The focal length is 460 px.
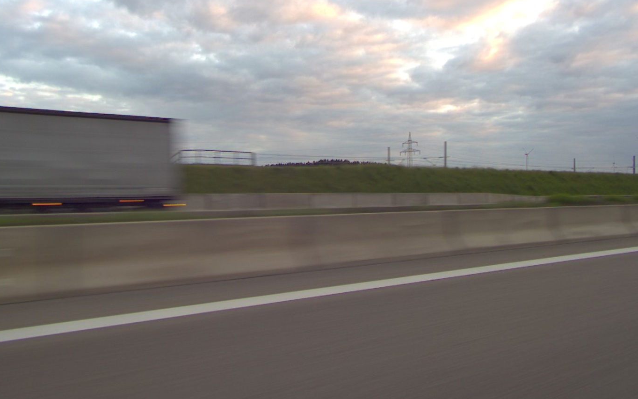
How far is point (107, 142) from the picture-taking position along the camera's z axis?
53.7 feet

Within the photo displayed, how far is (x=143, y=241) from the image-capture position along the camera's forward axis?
593cm

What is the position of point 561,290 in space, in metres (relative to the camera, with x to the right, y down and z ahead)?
(3.16, 1.13, 6.44)

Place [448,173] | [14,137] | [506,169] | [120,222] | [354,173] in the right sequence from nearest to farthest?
[120,222]
[14,137]
[354,173]
[448,173]
[506,169]

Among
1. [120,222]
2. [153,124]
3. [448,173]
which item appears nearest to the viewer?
[120,222]

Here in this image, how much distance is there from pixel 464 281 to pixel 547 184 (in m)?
51.5

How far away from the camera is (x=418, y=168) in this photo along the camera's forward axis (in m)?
44.3

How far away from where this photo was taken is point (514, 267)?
7.84 meters

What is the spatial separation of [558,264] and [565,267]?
25 cm

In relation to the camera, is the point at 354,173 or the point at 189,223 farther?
the point at 354,173

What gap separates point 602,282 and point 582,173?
61.4 meters

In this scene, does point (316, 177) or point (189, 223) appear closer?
point (189, 223)

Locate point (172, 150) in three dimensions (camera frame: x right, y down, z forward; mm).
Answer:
(-5833, -1856, 17769)

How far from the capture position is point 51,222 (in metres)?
5.30

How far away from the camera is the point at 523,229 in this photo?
10.7 metres

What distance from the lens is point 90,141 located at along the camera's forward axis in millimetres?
16024

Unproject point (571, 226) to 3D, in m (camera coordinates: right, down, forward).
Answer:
(6.05, 0.60, 11.82)

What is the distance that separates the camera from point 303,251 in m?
7.25

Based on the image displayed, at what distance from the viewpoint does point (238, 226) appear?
6.75 m

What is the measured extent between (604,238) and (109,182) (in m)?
15.3

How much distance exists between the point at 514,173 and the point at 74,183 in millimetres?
46876

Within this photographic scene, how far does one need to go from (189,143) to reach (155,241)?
1283 cm

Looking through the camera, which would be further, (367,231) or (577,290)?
(367,231)
